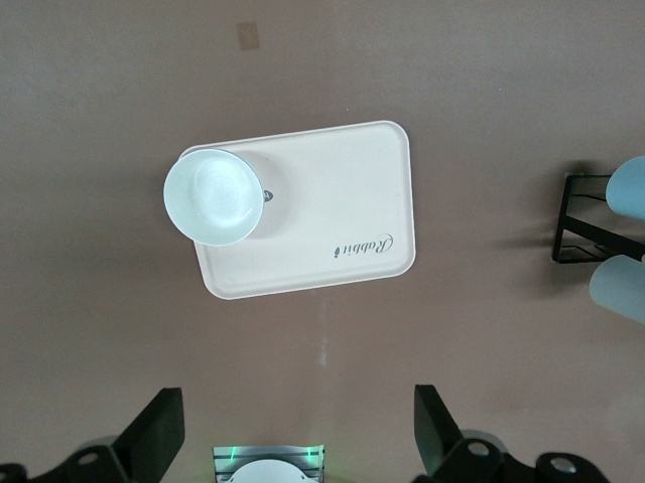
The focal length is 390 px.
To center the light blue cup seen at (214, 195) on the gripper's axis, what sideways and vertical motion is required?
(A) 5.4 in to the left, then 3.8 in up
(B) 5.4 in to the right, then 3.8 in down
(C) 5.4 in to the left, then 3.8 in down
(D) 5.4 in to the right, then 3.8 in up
(A)
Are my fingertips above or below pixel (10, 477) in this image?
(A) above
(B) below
(A)
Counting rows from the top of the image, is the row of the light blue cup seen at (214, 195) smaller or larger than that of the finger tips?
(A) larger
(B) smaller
(B)
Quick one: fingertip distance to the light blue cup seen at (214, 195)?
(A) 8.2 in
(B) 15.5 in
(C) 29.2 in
(B)
